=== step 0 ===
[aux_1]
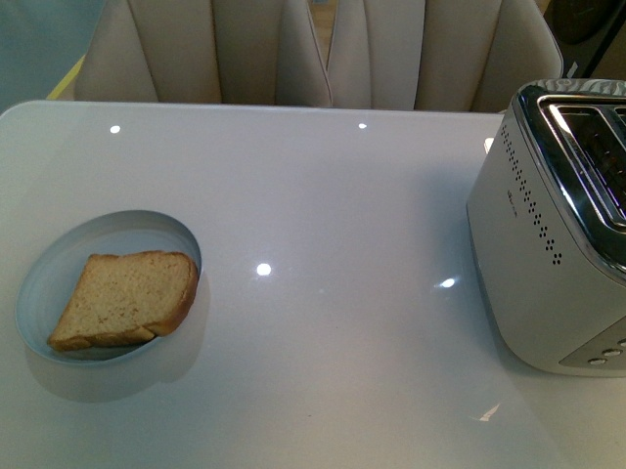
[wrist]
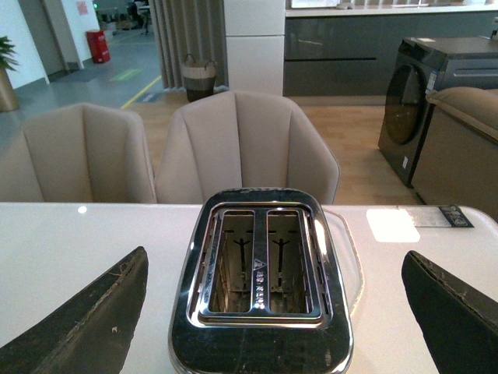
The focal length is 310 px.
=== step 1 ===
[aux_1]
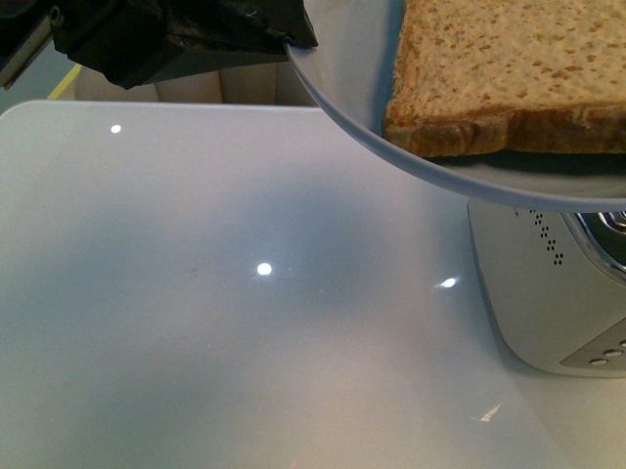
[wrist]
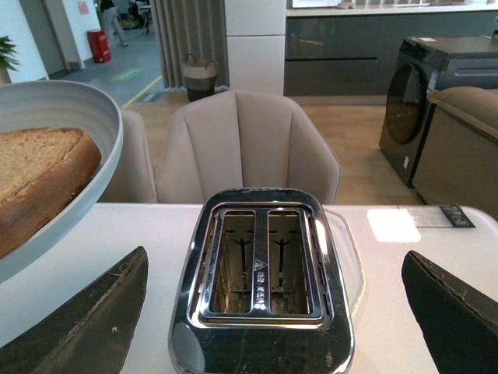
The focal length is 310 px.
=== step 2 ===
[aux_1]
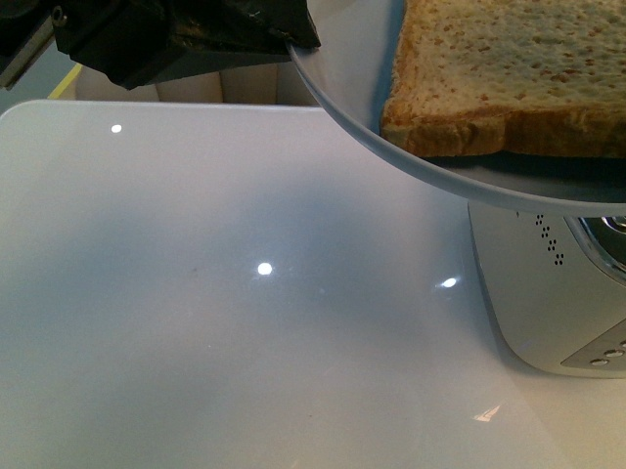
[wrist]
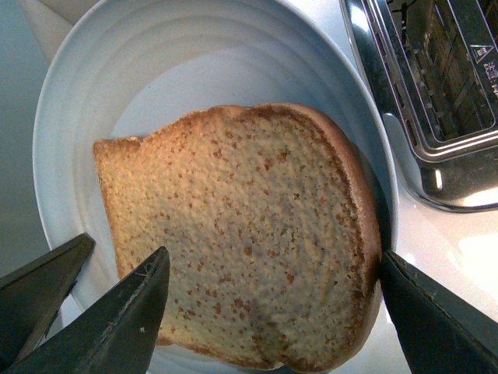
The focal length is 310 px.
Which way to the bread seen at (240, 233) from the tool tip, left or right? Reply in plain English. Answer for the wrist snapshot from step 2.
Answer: Left for the bread seen at (240, 233).
